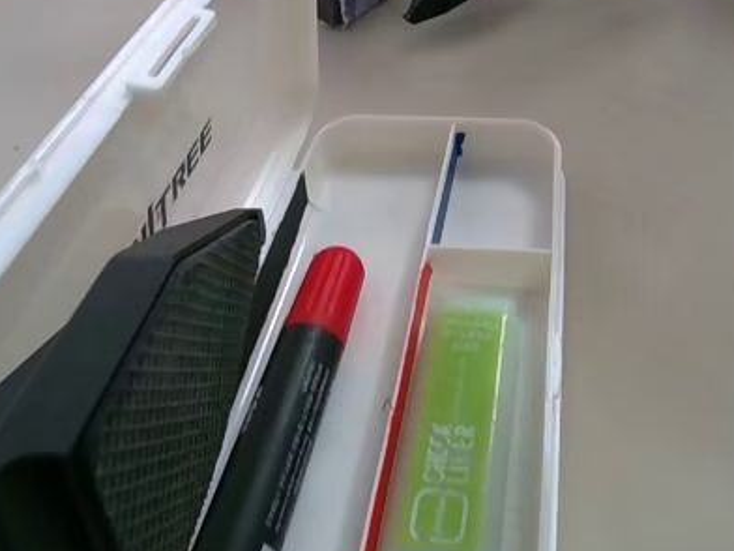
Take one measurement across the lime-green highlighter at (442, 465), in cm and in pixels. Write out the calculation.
Real size ~ 2.3 cm
Edges: (398, 462), (506, 471)
Apparent size = sqrt((506 - 398)**2 + (471 - 462)**2) = 108 px
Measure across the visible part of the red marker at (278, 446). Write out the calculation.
Real size ~ 1.6 cm
Edges: (240, 433), (307, 457)
Apparent size = sqrt((307 - 240)**2 + (457 - 433)**2) = 71 px
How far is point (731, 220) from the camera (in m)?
0.221
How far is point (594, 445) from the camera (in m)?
0.173
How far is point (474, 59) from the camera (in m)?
0.292
